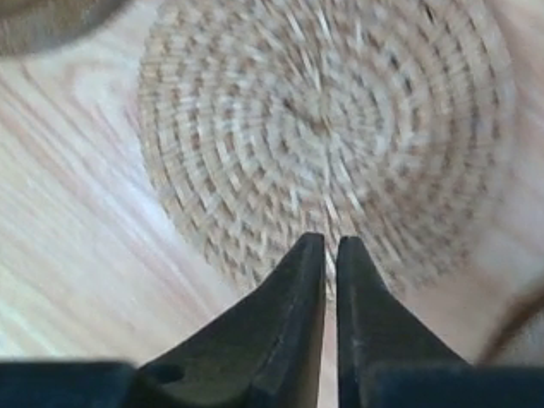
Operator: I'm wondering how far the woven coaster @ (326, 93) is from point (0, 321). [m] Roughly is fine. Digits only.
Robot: 0.12
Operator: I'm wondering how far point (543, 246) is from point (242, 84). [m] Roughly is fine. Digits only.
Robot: 0.09
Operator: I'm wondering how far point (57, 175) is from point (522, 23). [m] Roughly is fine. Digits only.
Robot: 0.13
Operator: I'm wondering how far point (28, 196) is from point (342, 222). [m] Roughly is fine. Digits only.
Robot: 0.09
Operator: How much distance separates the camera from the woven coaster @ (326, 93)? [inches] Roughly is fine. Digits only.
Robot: 6
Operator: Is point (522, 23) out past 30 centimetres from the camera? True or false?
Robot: False.
